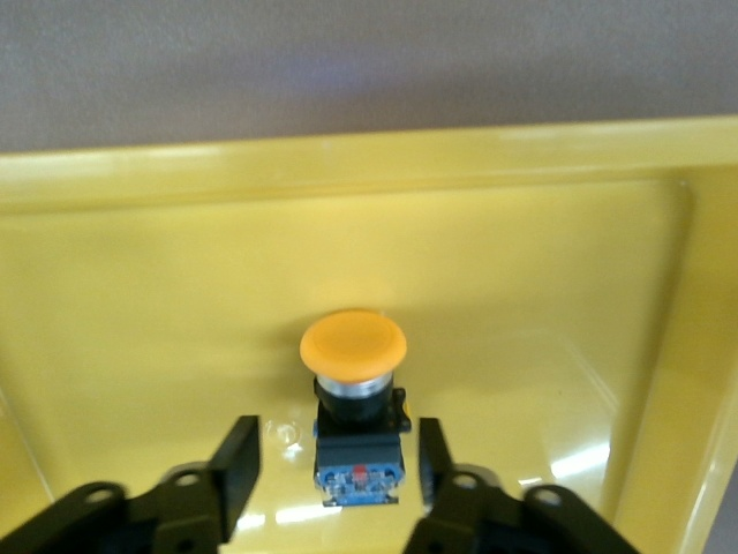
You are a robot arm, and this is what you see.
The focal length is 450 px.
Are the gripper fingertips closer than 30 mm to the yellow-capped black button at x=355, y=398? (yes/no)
Yes

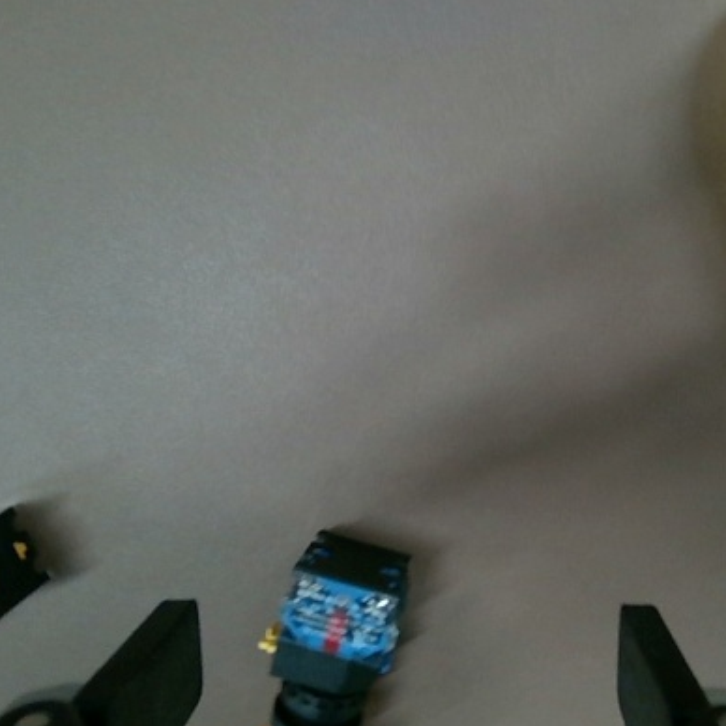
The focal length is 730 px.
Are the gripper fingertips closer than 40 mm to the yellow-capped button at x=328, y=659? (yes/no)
No

